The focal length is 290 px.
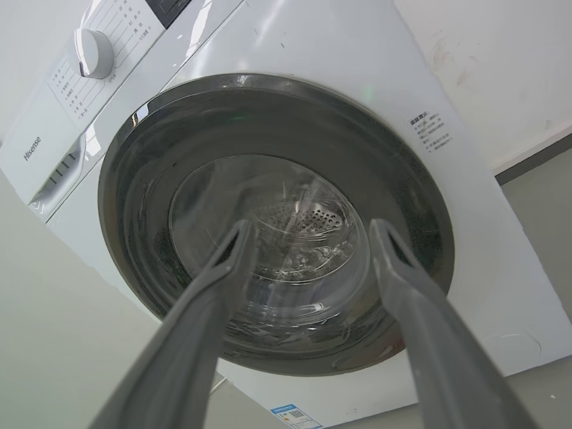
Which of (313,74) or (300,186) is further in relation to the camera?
(300,186)

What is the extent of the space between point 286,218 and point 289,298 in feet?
0.535

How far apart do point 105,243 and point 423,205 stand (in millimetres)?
474

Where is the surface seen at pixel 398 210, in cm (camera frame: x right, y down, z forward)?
(13.0, -0.5, 33.2)

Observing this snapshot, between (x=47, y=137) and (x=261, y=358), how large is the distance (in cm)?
50.3

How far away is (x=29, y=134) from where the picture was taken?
0.461 m

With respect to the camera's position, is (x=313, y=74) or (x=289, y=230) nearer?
(x=313, y=74)

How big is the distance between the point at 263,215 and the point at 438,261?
0.863 ft

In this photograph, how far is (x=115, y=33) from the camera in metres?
0.374

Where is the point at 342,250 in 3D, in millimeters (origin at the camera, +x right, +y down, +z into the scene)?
(89, 57, 460)

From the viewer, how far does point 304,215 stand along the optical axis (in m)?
0.456

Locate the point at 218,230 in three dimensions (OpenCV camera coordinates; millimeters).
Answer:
(-111, 26, 498)

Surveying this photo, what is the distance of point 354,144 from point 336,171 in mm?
42

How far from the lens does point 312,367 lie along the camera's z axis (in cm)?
51.9

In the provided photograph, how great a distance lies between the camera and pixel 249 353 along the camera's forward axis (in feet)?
1.809

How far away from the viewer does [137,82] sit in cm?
39.2

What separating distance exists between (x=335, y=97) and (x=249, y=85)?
9.0 centimetres

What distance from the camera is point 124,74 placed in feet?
1.288

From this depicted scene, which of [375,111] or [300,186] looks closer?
[375,111]

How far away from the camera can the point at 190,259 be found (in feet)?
1.682

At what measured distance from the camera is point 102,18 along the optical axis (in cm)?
37.4
